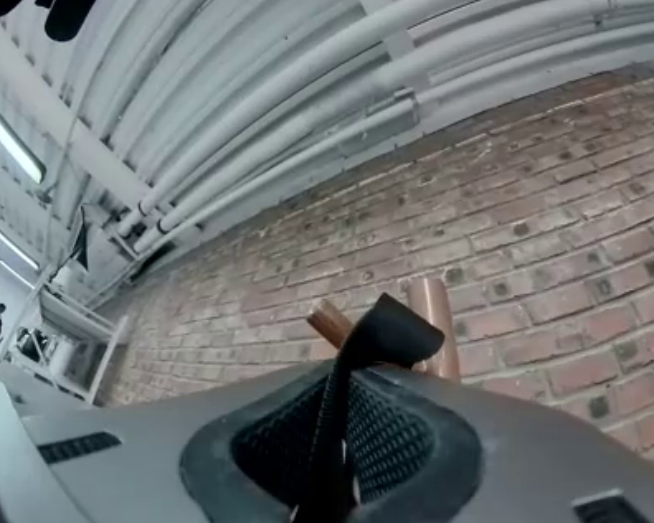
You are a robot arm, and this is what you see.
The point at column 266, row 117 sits 114.6 centimeters from the camera.
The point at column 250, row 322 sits 77.1 centimeters from the camera.
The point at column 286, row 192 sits 119.1 centimeters from the camera.
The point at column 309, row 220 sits 93.1 centimeters from the camera.
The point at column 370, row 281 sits 60.1 centimeters from the camera.
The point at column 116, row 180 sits 146.1 centimeters from the camera.
